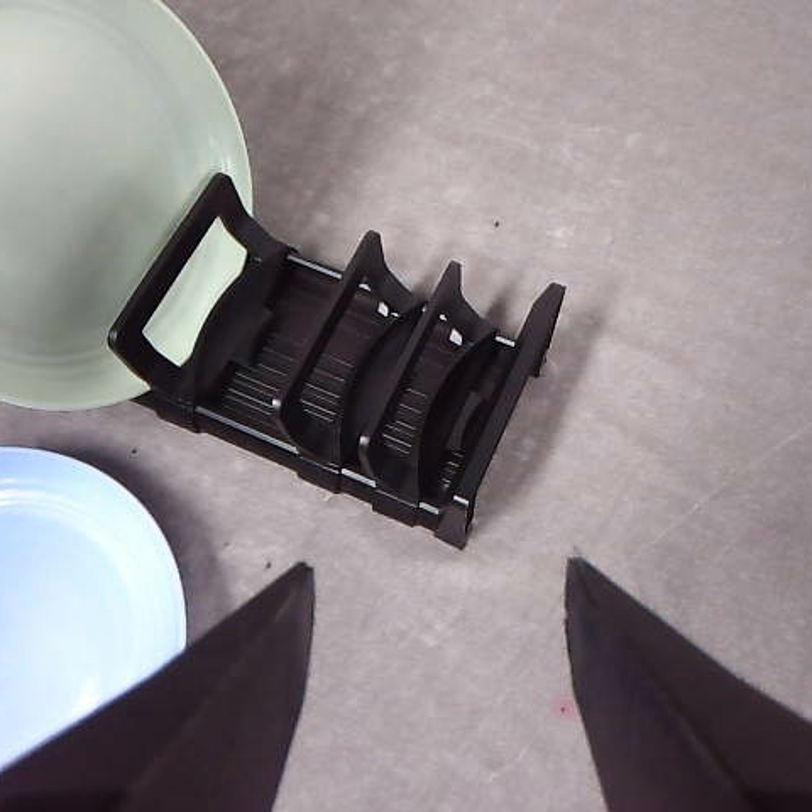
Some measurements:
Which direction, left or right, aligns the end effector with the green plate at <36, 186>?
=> Left.
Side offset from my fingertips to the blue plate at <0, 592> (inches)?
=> 8.4 in left.
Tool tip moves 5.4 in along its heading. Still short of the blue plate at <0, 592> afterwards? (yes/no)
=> Yes.
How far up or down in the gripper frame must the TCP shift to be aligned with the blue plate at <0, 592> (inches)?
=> 5.9 in down.
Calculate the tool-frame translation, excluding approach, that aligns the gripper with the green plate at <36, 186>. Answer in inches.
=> 7.1 in left and 1.5 in up.
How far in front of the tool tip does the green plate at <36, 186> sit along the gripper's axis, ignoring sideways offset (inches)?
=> 10.0 in.
